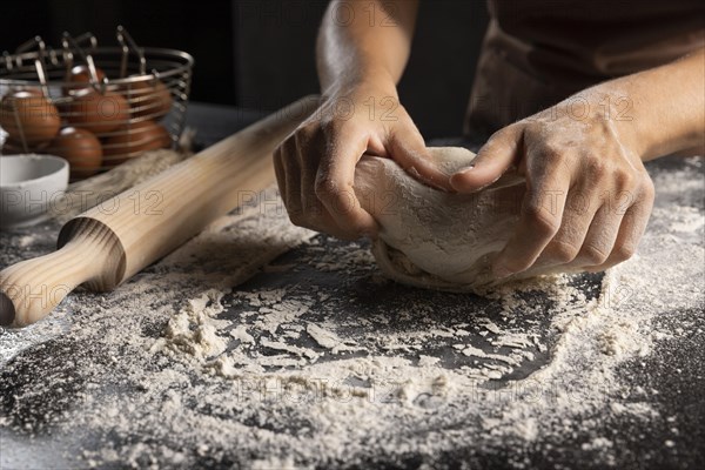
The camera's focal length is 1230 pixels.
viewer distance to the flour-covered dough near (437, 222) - 842 mm.
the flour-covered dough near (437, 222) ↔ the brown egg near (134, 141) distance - 383 mm.
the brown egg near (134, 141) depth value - 1117 mm.
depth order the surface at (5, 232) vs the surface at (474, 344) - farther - The surface at (5, 232).
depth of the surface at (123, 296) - 872 mm.
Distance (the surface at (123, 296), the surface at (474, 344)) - 252 mm.
